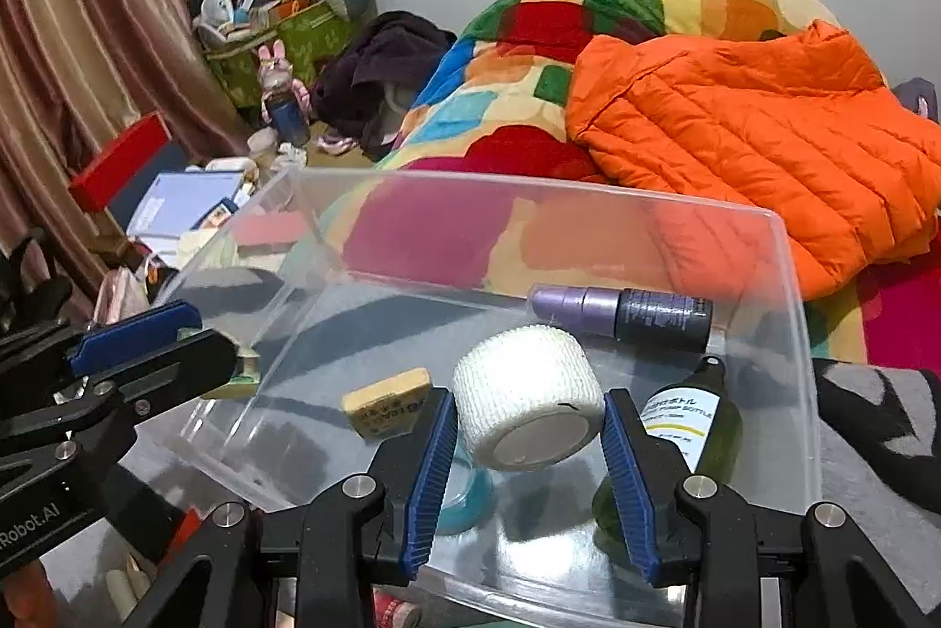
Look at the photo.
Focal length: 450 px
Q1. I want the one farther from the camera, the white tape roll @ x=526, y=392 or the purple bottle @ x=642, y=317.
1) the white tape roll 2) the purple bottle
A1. 2) the purple bottle

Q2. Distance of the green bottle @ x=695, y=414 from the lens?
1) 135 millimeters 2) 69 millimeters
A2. 1) 135 millimeters

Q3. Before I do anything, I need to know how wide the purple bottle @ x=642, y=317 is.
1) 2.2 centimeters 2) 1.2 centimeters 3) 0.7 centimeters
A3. 1) 2.2 centimeters

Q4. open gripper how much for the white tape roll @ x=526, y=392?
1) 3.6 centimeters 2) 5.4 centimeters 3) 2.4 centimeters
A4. 1) 3.6 centimeters

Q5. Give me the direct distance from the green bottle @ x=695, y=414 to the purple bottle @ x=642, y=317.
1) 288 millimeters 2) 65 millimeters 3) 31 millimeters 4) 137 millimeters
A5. 2) 65 millimeters

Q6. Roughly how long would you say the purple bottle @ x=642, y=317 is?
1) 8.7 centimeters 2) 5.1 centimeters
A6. 1) 8.7 centimeters

